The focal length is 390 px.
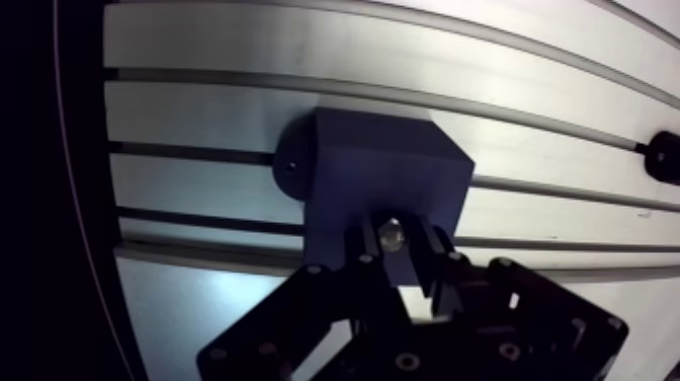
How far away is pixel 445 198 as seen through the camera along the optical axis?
17.9 cm

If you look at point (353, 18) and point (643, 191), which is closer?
point (353, 18)

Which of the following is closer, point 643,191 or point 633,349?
point 643,191

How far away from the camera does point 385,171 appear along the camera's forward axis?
17.2 centimetres

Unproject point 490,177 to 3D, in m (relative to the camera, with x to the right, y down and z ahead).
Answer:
(0.119, -0.012, 0.262)

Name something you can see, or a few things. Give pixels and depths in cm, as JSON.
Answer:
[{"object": "dark blue block", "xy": [385, 172], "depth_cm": 17.2}, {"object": "small shiny bolt", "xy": [392, 235], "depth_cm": 17.5}]

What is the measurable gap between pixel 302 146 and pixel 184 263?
0.401ft

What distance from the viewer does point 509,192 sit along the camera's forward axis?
26.1cm

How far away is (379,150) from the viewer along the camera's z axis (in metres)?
0.169

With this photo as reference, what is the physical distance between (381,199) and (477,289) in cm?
7.6

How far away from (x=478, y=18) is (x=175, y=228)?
0.807 ft

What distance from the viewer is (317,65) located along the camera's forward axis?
0.217 metres

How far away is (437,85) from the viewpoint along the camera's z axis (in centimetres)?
22.5

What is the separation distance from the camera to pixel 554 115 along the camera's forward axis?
23.5 centimetres

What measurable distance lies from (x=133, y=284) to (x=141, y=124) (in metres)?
0.124

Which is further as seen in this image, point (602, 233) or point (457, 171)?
point (602, 233)

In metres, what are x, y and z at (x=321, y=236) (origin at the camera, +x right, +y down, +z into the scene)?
(-0.002, 0.020, 0.185)

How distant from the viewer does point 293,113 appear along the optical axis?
9.06 inches
